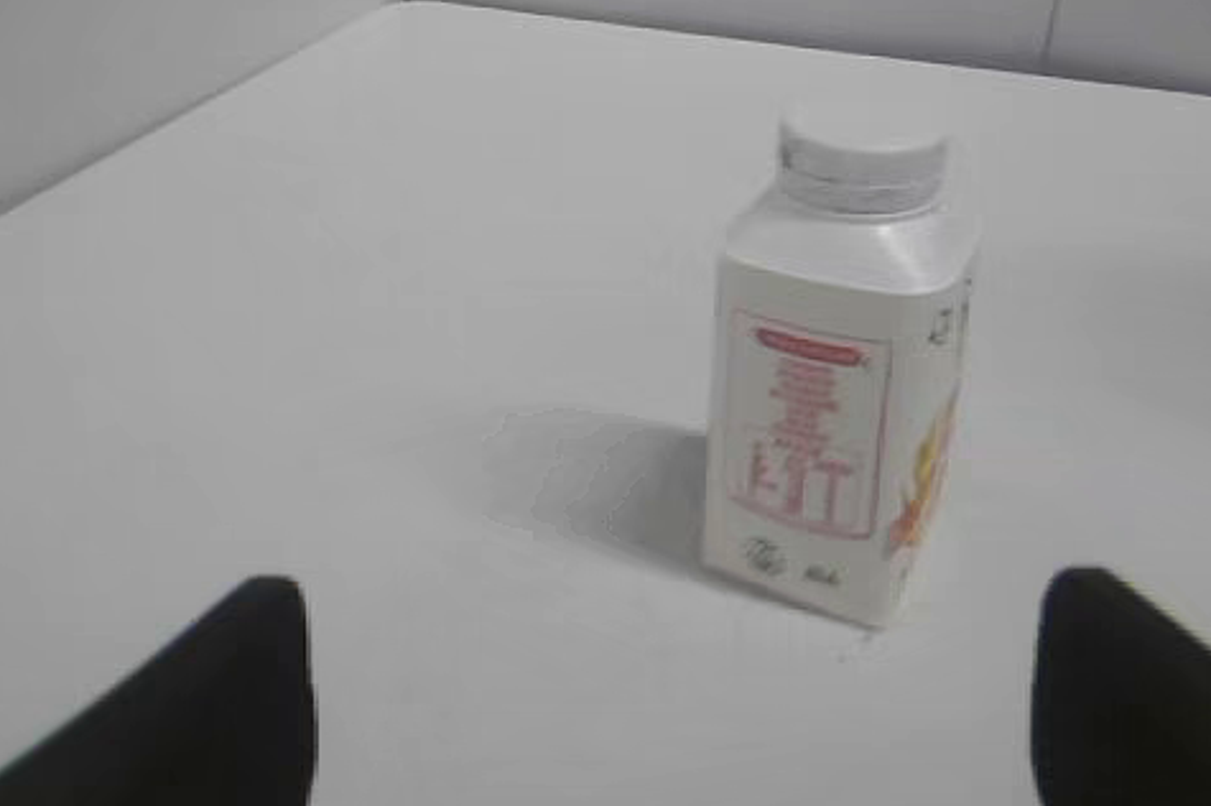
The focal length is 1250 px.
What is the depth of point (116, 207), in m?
0.587
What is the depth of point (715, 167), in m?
0.647
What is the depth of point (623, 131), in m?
0.686
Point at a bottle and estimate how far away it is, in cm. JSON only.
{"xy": [842, 376], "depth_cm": 33.5}
